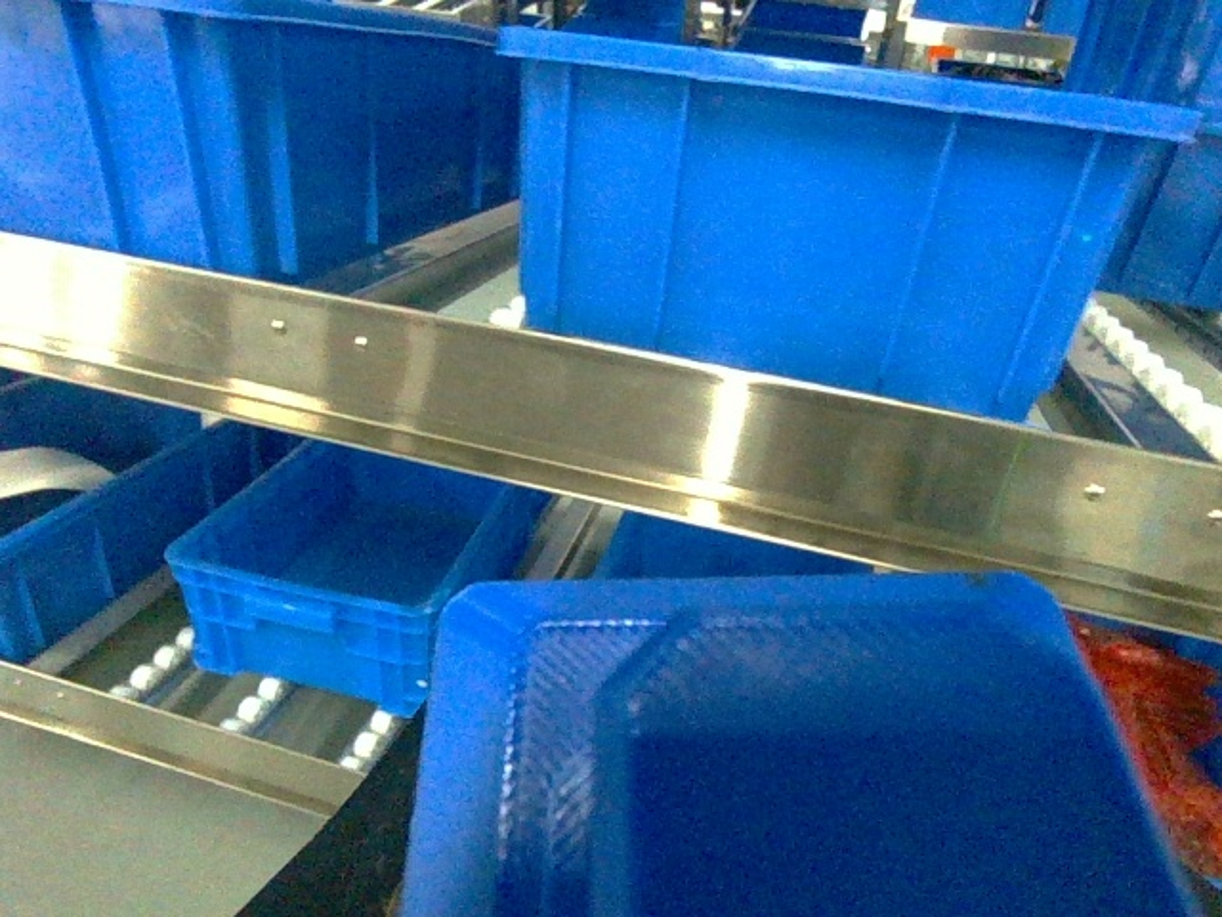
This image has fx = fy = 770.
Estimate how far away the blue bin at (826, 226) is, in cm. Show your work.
True span ≈ 31.1 cm
Edge pixels: (523, 185), (1102, 264)
Span in pixels = √((1102 − 523)² + (264 − 185)²) = 584 px
Distance from the camera = focal length × true span ÷ span in pixels = 770 × 31.1 ÷ 584 = 41.0 cm
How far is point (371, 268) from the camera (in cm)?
52.1
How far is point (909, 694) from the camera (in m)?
0.076
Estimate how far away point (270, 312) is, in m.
0.456
